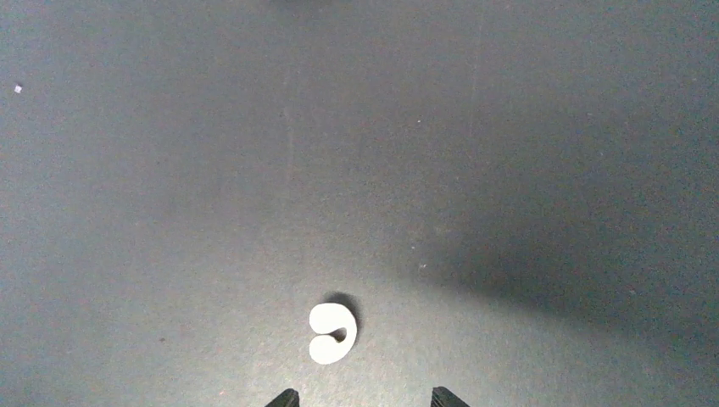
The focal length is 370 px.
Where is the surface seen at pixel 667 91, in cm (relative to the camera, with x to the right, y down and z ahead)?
(13.6, -4.9, 15.8)

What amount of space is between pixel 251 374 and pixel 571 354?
15.6cm

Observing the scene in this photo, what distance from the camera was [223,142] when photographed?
0.750 ft

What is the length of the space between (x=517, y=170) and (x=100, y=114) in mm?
287

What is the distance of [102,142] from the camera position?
0.866 ft

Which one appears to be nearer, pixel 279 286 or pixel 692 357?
pixel 692 357

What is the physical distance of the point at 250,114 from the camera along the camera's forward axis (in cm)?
22.6

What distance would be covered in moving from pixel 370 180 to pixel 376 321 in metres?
0.072

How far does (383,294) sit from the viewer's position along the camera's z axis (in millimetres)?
182

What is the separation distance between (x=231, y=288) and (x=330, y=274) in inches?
2.41

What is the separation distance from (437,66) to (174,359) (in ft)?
0.732

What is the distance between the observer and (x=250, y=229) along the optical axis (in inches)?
8.35

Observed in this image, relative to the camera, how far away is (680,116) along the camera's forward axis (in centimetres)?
15.5

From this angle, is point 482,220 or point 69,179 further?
point 69,179

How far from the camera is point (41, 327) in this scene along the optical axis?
0.254m

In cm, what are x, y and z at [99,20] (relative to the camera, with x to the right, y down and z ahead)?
(-20.3, -14.6, 28.8)

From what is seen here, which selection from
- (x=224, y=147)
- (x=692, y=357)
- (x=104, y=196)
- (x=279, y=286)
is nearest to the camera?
(x=692, y=357)

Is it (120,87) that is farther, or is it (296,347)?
(120,87)

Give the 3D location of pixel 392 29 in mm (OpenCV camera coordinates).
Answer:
(21, -98, 204)

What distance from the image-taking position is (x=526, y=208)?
0.168 meters

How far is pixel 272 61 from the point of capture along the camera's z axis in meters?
0.227

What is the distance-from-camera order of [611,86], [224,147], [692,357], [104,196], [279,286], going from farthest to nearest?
1. [104,196]
2. [224,147]
3. [279,286]
4. [611,86]
5. [692,357]
